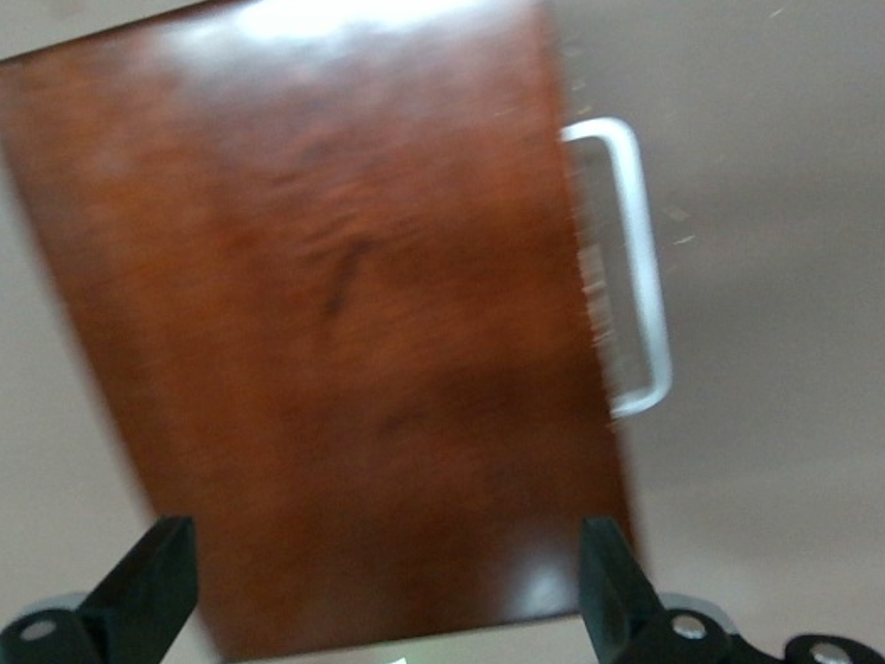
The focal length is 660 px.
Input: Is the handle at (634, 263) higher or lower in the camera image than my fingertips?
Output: higher
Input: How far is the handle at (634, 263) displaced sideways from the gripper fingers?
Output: right 168 mm
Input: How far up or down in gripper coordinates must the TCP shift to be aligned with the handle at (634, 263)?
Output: up 57 mm
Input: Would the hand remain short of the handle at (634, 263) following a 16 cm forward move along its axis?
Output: yes
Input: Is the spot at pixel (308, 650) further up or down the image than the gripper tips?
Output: down
